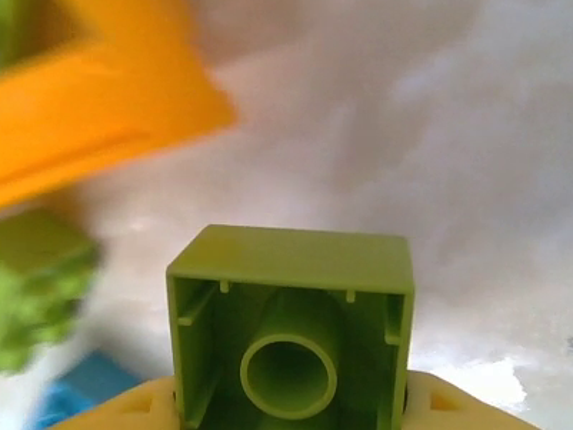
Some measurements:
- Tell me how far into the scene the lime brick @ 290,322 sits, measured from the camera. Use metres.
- 0.075m
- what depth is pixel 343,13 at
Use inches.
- 4.9in
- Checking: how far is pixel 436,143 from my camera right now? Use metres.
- 0.126m
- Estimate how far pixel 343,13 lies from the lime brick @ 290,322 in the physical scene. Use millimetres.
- 78mm
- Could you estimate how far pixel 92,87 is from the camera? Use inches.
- 3.8in
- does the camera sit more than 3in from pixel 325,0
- yes
